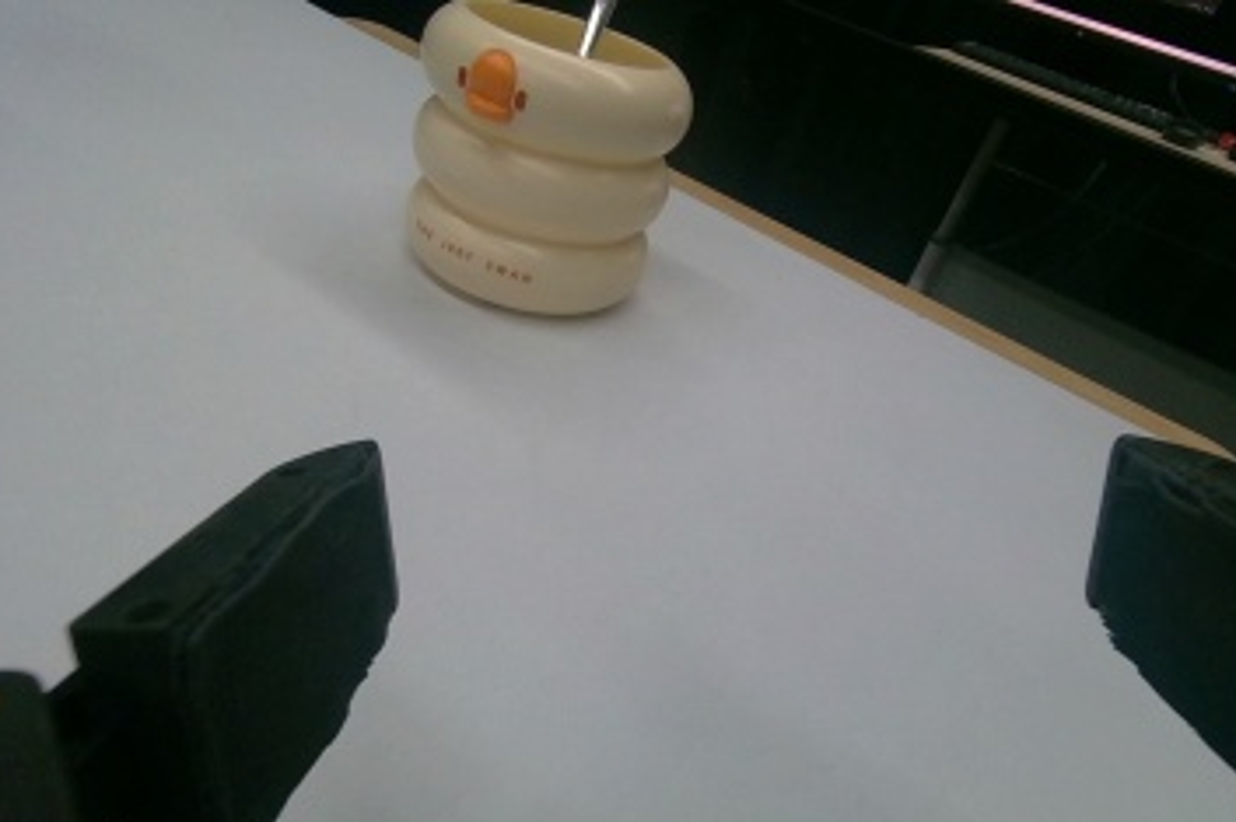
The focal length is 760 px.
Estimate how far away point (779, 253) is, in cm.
46.1
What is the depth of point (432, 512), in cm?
20.8
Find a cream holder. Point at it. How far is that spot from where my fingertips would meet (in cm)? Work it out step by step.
Where the fingertips would meet: pixel (734, 463), depth ~ 11.2 cm
Cream holder: pixel (547, 131), depth ~ 26.0 cm
Forward = object depth - fingertip depth = 26.0 - 11.2 = 14.8 cm
Right of the fingertips ~ -5.2 cm
Down from the fingertips ~ -10.5 cm
Distance = sqrt(forward**2 + right**2 + down**2) = sqrt(14.8**2 + (-5.2)**2 + (-10.5)**2) = 18.9 cm
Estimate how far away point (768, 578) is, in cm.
22.5
